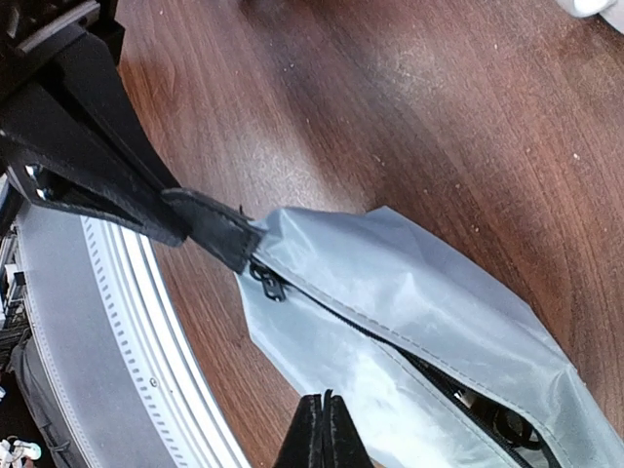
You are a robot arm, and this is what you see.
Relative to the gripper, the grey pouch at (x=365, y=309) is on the right.
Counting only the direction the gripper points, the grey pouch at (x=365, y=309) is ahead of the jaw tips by 0.7in.
